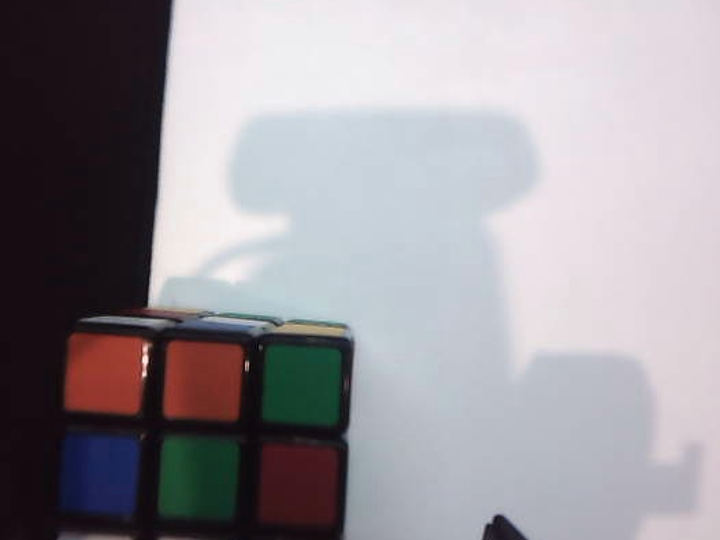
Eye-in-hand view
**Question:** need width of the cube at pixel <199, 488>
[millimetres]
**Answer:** 15 millimeters

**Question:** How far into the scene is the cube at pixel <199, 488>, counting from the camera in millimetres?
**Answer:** 118 millimeters

